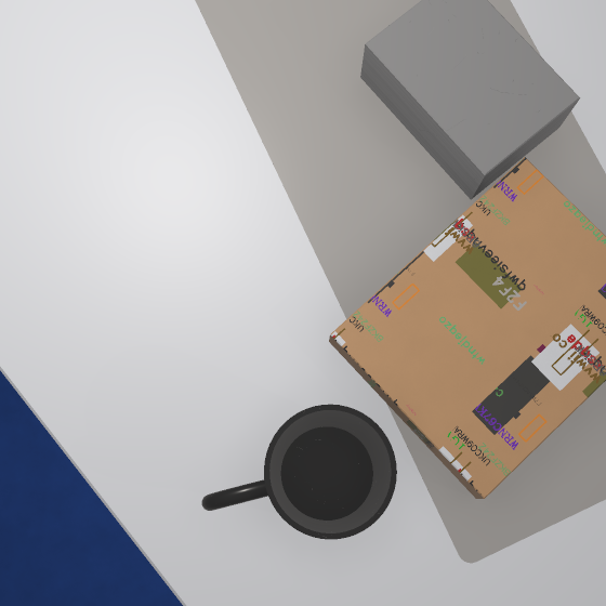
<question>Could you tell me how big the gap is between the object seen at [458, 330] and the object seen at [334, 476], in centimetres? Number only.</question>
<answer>2.5</answer>
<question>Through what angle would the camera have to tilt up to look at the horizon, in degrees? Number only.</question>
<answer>79</answer>
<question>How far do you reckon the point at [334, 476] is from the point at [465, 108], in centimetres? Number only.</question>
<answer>25.9</answer>
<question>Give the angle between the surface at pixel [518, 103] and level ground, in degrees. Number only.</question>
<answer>0</answer>
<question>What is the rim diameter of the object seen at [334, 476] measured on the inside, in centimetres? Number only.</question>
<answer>7.1</answer>
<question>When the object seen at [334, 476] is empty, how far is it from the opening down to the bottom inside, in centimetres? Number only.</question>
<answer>7.6</answer>
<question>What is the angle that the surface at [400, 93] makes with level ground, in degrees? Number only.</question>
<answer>90</answer>
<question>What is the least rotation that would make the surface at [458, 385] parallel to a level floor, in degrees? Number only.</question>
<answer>0</answer>
